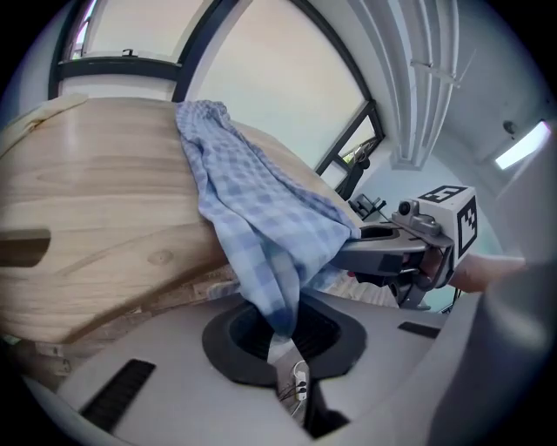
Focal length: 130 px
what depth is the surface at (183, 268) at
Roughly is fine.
I'd say 0.07m.
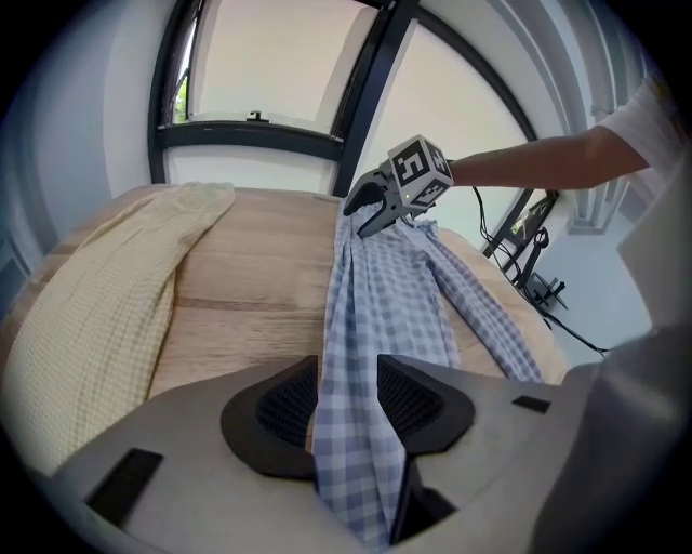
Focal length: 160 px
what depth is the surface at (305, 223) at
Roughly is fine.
I'd say 0.30m.
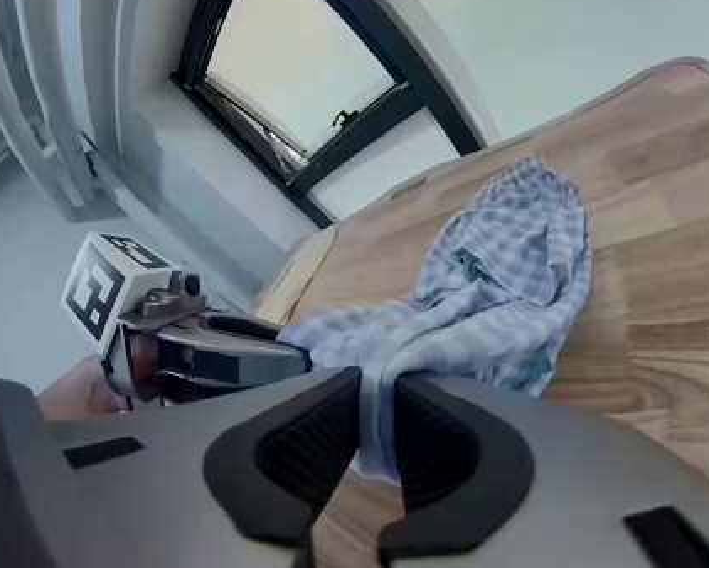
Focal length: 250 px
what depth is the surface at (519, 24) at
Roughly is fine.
I'd say 0.39m.
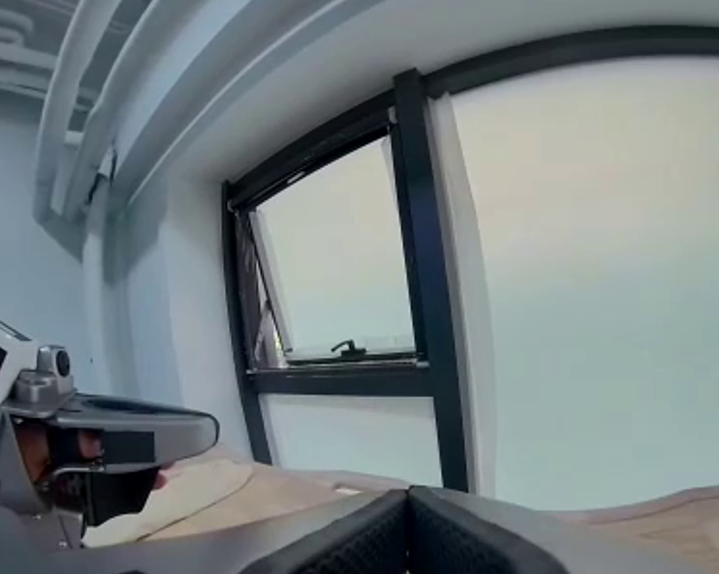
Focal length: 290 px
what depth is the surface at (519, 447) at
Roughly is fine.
I'd say 0.64m.
